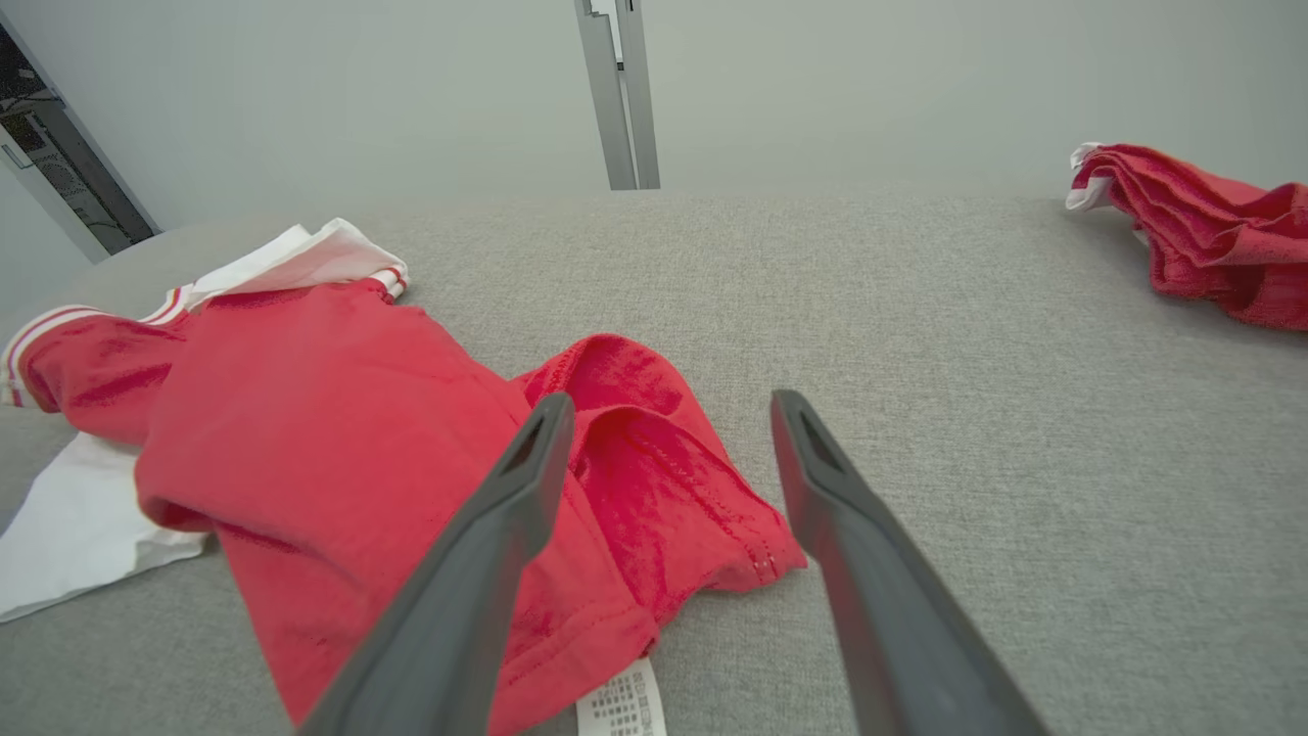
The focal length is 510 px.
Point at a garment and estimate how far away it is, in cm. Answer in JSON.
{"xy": [1214, 272], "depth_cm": 21.9}
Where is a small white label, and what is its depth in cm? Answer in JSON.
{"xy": [619, 706], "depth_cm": 14.6}
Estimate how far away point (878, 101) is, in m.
0.60
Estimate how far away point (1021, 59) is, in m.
0.55
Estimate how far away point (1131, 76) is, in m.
0.54
